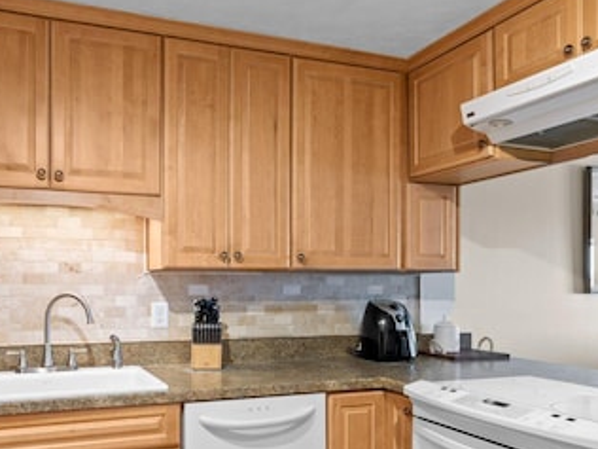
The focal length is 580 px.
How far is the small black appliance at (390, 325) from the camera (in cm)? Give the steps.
Opposite edges: (386, 298), (386, 361)
Real size ≈ 28.9 cm
Size in the image = 361 − 298 = 63 px
Depth = focal length × real size ÷ size in the image = 580 × 28.9 ÷ 63 = 266.1 cm
